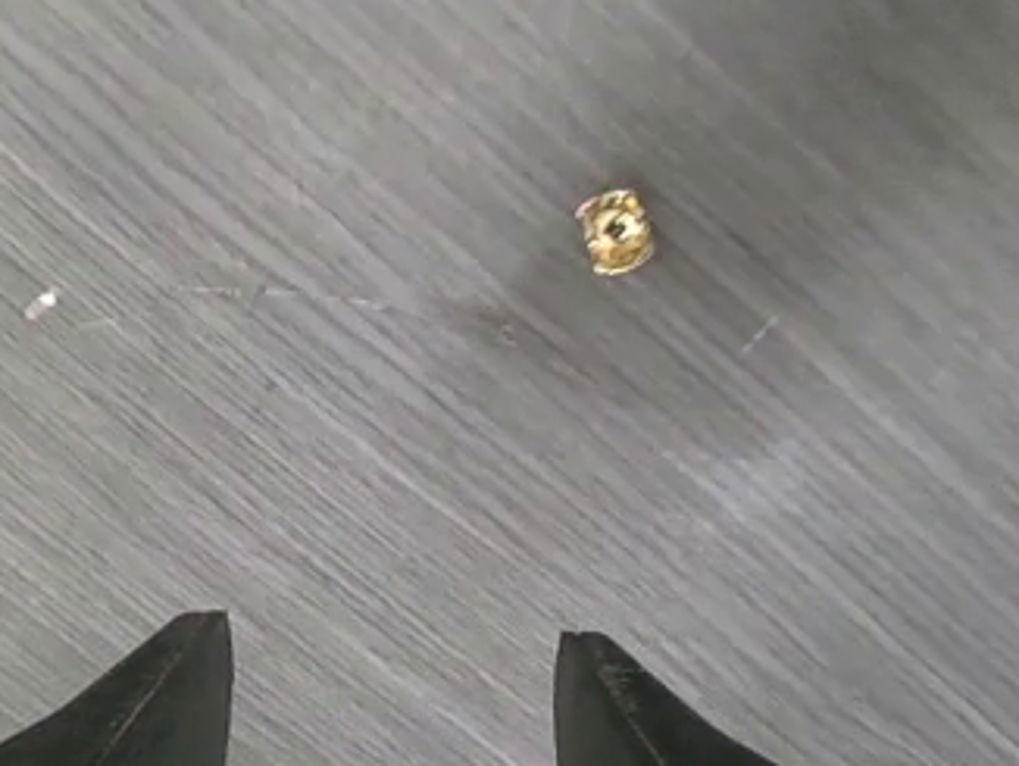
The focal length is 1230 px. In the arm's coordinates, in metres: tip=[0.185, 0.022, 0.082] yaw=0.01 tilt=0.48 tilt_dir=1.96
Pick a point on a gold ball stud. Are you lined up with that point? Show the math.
Gold ball stud: pixel (614, 214)
Spot straight below the gripper: (473, 438)
Gap right in the image: about 0.021 m
Gap up in the image: about 0.042 m
Image right, in the arm's axes = (cos(yaw), sin(yaw)) = (cos(0.01), sin(0.01)) = (1.000, 0.010)
Image up, in the arm's axes = (-sin(yaw), cos(yaw)) = (-0.010, 1.000)
Move = gap right * image right + gap up * image up = 0.021 * (1.000, 0.010) + 0.042 * (-0.010, 1.000) = (0.021, 0.042) m
New position = tip + move = (0.185, 0.022) + (0.021, 0.042) = (0.206, 0.064) m
Distance to move = sqrt(0.021^2 + 0.042^2) = 0.047 m
Lined up (within 0.02 m)? 0.047 >= 0.02, so no
